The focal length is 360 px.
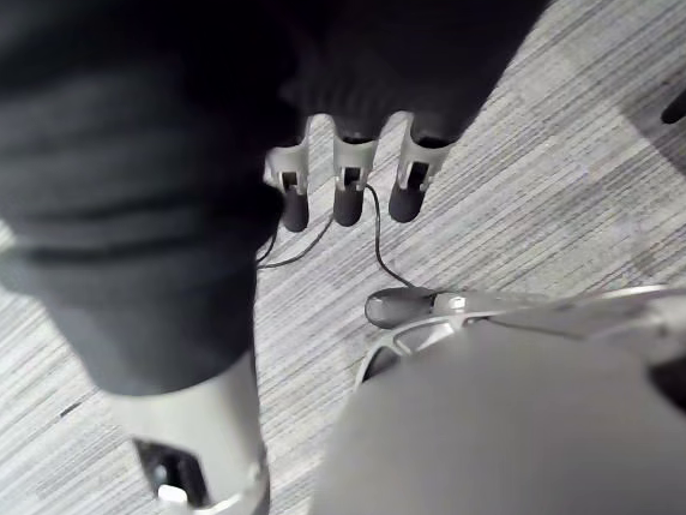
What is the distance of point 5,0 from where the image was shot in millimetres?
34

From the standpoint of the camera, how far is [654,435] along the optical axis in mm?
95

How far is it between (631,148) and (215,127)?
0.611m

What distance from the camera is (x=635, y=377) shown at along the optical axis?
115 millimetres

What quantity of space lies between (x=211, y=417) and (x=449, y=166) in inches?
21.70

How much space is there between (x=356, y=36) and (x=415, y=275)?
1.643ft

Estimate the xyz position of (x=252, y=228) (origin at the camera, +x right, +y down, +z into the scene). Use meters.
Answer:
(-0.015, -0.005, 0.061)

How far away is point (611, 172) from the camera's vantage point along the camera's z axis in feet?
1.642

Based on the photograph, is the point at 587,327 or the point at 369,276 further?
the point at 369,276

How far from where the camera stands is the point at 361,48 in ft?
0.215

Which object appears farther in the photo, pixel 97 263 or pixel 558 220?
pixel 558 220

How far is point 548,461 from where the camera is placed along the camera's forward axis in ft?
0.334

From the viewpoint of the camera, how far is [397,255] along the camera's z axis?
56.1 centimetres

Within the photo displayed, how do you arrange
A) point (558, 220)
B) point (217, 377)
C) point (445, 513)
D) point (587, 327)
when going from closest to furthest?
point (217, 377) < point (445, 513) < point (587, 327) < point (558, 220)

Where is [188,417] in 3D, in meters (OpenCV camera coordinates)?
(-0.029, 0.030, 0.067)

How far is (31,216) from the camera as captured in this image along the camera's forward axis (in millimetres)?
49

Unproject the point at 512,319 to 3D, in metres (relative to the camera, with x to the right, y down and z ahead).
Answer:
(0.085, 0.031, 0.186)

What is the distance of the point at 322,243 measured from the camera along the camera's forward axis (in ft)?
1.965

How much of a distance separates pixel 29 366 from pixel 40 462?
0.185 metres

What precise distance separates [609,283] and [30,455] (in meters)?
1.031

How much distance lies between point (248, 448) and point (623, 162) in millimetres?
595

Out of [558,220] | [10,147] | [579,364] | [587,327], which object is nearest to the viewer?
[10,147]

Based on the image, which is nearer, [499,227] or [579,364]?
[579,364]
